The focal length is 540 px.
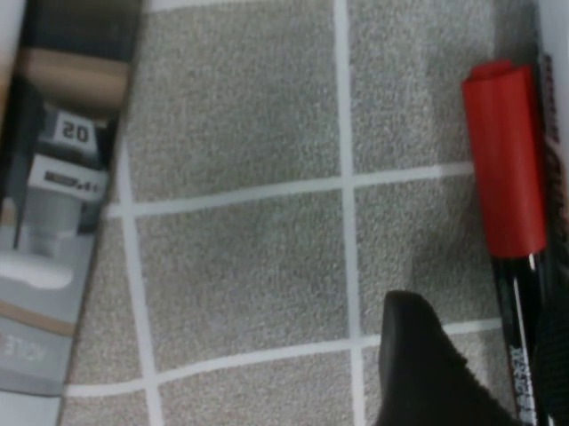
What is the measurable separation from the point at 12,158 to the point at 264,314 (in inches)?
2.39

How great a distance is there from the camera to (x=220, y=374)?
12.3cm

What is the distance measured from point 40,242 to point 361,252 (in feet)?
0.223

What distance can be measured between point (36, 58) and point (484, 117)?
8.7 centimetres

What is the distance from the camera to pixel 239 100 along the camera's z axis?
111 millimetres

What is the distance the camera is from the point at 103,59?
0.340 ft

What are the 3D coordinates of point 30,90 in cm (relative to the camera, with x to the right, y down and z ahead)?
(-4.7, -2.5, 10.2)

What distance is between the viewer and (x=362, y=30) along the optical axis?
11.2 cm

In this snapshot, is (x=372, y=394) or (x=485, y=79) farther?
(x=372, y=394)

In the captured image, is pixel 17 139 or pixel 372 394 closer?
pixel 17 139

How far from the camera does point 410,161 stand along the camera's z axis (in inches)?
4.69

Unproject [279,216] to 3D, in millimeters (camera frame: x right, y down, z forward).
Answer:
(0, -1, 117)

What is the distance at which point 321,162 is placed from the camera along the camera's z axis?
0.116 m

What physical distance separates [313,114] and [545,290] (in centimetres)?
6.2

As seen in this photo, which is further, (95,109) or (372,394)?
(372,394)

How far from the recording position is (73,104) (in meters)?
0.103

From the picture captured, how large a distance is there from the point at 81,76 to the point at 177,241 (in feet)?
0.124

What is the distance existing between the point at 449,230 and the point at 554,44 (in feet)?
0.142

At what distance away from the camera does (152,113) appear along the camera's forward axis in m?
0.109

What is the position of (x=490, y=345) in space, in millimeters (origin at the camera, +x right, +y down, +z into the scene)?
(51, 30, 131)

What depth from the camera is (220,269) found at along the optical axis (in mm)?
118
